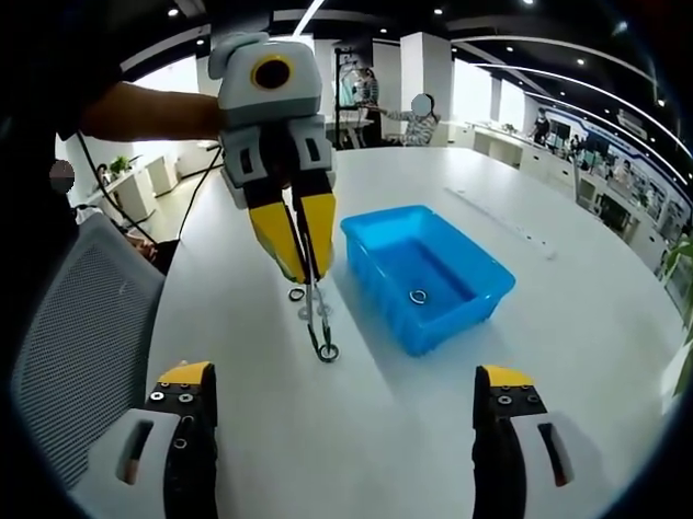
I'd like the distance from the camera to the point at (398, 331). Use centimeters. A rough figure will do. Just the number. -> 19
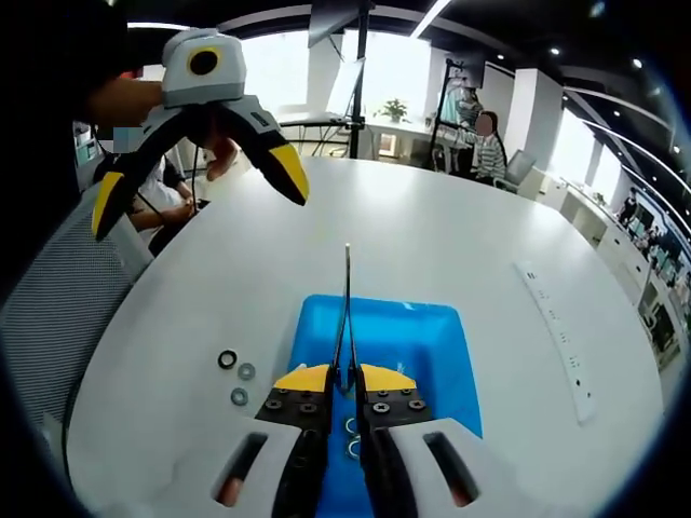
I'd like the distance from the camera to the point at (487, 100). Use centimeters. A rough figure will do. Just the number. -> 261
